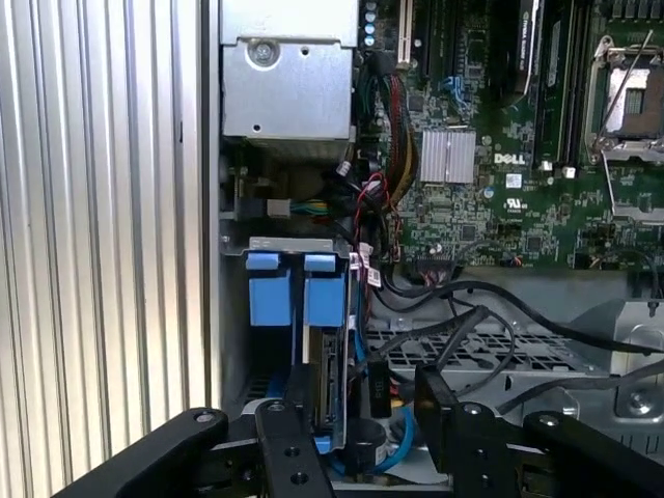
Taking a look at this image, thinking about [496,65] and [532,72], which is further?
[496,65]

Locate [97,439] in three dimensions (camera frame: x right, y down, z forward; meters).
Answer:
(-0.226, 0.178, 0.391)

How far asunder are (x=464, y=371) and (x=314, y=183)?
0.187 meters

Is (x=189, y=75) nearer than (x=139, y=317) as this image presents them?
Yes

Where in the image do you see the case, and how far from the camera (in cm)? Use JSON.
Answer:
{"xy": [210, 156], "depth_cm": 19.9}

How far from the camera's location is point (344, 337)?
0.767 feet

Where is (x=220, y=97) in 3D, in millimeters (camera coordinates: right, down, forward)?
(-54, -77, 201)

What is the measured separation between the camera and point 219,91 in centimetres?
19.9

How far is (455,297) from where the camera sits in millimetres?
373

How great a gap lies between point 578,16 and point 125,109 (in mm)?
386

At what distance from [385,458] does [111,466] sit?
18.5 centimetres

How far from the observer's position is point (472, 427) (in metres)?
0.104

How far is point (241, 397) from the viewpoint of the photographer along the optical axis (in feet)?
0.913

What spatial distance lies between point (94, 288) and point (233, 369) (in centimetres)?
20.2

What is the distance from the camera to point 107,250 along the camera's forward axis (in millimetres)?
377

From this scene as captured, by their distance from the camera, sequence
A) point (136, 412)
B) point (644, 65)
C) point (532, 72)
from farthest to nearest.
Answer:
point (136, 412) > point (644, 65) > point (532, 72)

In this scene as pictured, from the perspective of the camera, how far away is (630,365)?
0.283m

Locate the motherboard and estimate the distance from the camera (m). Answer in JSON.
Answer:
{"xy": [488, 198], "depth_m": 0.350}

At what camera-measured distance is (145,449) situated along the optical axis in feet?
0.301
